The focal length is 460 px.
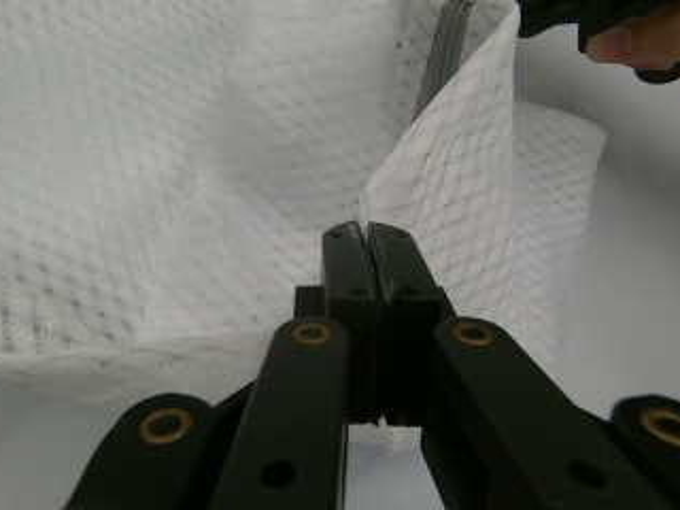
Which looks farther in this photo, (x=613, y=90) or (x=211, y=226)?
(x=613, y=90)

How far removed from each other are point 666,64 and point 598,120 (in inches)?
2.95

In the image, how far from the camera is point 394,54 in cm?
20.2

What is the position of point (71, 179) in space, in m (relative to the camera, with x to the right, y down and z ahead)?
(-0.085, -0.024, 0.140)

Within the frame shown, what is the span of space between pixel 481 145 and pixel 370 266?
82 millimetres

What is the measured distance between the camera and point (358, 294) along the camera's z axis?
0.087 m

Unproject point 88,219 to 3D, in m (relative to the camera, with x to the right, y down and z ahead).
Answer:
(-0.078, -0.011, 0.139)

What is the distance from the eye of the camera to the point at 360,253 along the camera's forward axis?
0.102m

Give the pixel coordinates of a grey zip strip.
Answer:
[445,54]

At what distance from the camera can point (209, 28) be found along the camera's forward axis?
0.587ft

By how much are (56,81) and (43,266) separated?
63 mm

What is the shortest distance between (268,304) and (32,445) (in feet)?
0.245

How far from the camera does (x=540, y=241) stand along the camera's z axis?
0.222 m

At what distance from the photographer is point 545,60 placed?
0.897 ft

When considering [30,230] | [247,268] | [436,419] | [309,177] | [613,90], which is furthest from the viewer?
[613,90]

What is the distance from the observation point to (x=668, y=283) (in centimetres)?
25.9

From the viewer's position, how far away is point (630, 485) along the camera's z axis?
0.163 ft

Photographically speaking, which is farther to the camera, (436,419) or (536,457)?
(436,419)
